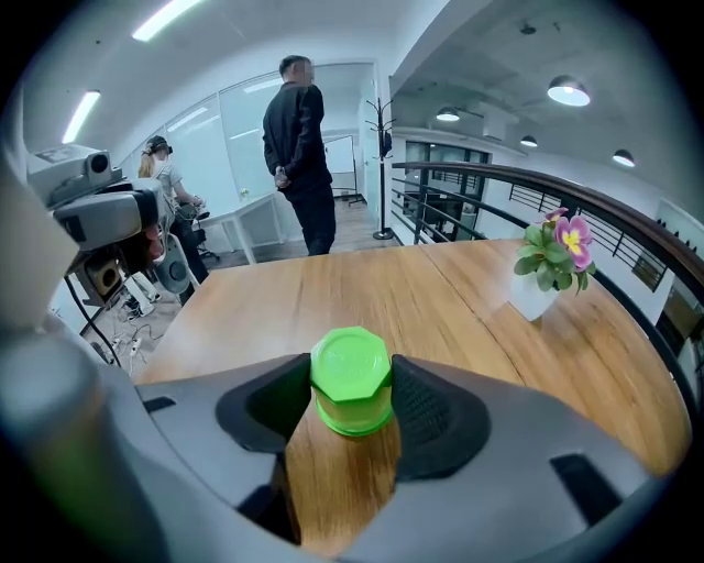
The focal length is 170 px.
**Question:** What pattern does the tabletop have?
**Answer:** Wood grain

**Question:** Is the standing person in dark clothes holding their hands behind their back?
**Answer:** Yes, they are.

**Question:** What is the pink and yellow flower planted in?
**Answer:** A small white pot

**Question:** Distance, the upturned green cup at <353, 378> to the spot at pixel <344, 174>? Tell me briefly.
**Answer:** I'd say 4499 mm.

**Question:** How far into the scene is the upturned green cup at <353, 378>, counting from the camera? Tell me briefly.
**Answer:** Maybe 81 mm.

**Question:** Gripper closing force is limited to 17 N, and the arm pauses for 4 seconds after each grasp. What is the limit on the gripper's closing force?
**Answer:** 17 N

